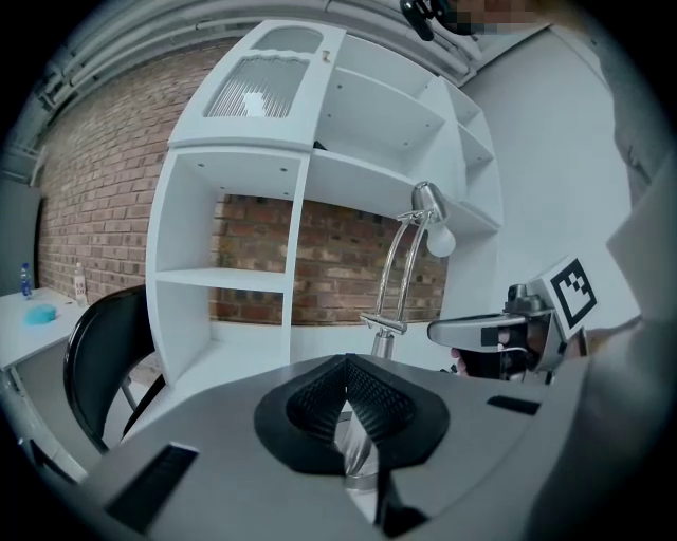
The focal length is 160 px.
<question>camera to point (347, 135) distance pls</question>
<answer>It's about 493 millimetres away.</answer>
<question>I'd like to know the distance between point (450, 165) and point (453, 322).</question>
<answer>It's about 490 millimetres.</answer>
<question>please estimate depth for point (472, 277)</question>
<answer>Depth: 563 millimetres.</answer>
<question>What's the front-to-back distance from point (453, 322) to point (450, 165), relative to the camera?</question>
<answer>That's about 232 millimetres.</answer>
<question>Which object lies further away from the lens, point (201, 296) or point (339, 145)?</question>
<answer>The farther one is point (339, 145).</answer>
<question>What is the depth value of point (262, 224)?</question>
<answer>Close to 511 millimetres.</answer>
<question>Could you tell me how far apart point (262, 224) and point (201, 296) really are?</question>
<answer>Straight line: 302 millimetres.</answer>
